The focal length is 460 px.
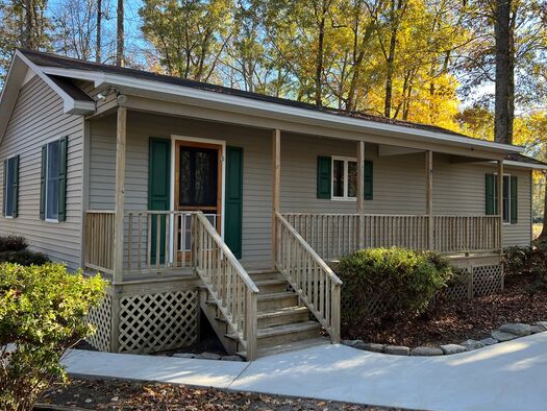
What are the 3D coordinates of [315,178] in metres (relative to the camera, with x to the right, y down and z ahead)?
(0.84, -0.54, 9.15)

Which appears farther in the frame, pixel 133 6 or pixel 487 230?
pixel 133 6

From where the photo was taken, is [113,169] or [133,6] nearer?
[113,169]

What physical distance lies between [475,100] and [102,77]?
16.5 m

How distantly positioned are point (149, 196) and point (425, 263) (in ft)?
14.1

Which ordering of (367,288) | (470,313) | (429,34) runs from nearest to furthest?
(367,288), (470,313), (429,34)

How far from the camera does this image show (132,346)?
230 inches

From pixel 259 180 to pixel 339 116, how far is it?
1946 millimetres

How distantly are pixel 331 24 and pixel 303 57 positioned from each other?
1.97 m

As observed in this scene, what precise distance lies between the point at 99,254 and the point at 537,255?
887 cm

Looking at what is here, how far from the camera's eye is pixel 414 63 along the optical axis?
18.9 meters

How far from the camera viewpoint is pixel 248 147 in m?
8.28

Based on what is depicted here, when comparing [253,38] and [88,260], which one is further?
[253,38]

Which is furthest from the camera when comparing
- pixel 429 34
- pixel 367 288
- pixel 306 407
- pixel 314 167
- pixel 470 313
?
pixel 429 34

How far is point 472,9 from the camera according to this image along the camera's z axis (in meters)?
16.1

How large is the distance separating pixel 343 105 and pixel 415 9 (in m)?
5.61

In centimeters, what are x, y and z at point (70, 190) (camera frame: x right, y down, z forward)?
(-320, -24, 724)

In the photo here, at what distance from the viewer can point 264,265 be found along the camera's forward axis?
792cm

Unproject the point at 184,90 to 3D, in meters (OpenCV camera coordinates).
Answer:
(-1.12, -1.46, 5.78)

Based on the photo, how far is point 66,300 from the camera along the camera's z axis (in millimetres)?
3220

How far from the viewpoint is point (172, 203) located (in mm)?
7428

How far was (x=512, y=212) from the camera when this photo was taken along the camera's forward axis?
1386cm

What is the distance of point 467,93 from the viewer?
1749 cm
